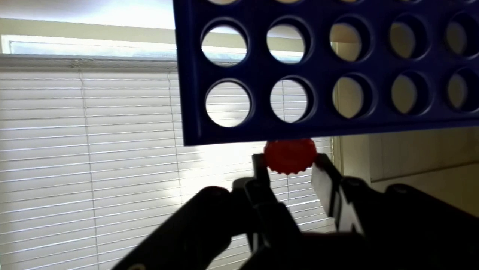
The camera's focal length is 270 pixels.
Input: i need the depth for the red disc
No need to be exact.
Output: about 6 inches
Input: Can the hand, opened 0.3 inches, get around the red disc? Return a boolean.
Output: false
